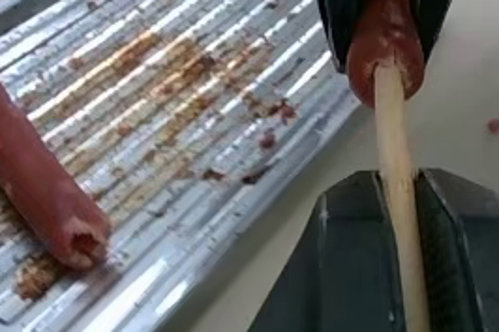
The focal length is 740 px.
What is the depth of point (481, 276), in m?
0.069
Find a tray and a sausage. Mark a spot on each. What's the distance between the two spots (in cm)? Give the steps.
Tray: pixel (166, 59), depth ≈ 26.6 cm
Sausage: pixel (66, 218), depth ≈ 19.4 cm
Gap in the image plane ≈ 5.2 cm
Depth gap = 26.6 - 19.4 = 7.2 cm
Distance = sqrt(gap in the image plane^2 + depth gap^2) = sqrt(5.2^2 + 7.2^2) = 8.9 cm
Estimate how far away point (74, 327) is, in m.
0.177
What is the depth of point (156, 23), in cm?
28.3
